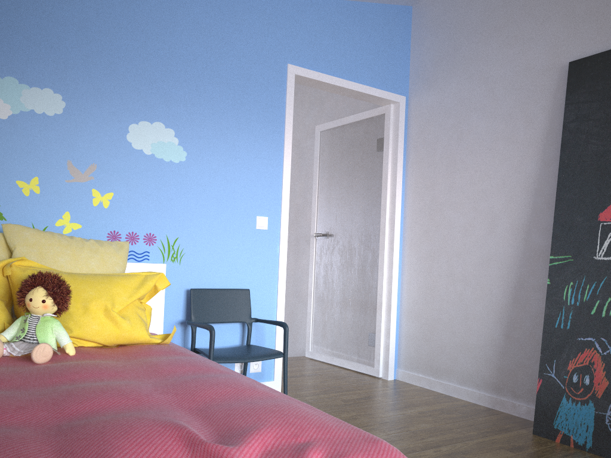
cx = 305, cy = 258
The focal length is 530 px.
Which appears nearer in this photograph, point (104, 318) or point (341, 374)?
point (104, 318)

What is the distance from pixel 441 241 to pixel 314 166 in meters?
1.53

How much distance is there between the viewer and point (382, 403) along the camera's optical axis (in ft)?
10.7

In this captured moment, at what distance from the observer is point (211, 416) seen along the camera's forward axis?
1.32 meters

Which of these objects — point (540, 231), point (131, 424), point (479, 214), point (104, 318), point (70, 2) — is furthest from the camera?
point (479, 214)

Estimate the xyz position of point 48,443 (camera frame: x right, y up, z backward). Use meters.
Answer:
(-0.53, -0.39, -1.10)

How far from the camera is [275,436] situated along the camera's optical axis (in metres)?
1.20

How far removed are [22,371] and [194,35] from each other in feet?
7.15

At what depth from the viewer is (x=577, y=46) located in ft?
9.50

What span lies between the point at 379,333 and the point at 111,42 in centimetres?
262

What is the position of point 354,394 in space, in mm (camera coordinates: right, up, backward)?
(318, -892, -3454)

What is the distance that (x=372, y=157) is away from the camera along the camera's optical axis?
4138mm

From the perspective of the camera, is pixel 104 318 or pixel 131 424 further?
pixel 104 318

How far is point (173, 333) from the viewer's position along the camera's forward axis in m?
2.37

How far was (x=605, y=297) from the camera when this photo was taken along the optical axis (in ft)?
8.41

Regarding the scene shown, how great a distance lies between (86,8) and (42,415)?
7.55 feet

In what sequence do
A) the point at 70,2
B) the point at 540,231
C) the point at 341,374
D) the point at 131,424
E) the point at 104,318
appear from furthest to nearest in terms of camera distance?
the point at 341,374 > the point at 540,231 > the point at 70,2 > the point at 104,318 > the point at 131,424

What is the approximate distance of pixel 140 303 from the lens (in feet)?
7.63

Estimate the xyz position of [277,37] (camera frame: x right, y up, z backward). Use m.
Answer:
(-0.18, 1.41, -3.38)

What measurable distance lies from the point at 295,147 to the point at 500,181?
2.54 m

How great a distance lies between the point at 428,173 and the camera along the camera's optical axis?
379cm

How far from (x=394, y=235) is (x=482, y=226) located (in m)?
0.73

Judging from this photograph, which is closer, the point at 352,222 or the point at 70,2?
the point at 70,2
